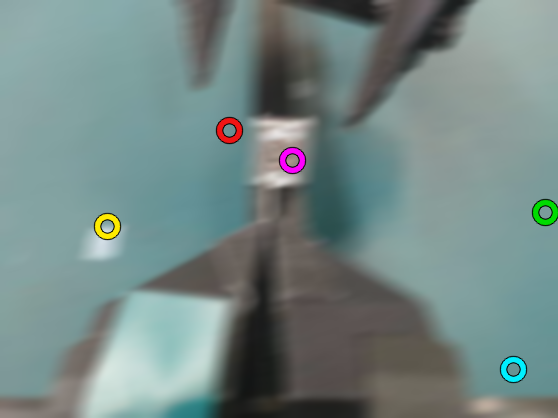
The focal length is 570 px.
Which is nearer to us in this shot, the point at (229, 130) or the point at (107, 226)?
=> The point at (107, 226) is closer.
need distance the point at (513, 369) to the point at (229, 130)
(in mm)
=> They're about 170mm apart.
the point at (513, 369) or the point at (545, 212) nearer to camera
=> The closer one is the point at (513, 369).
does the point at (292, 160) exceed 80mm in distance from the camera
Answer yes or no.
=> Yes
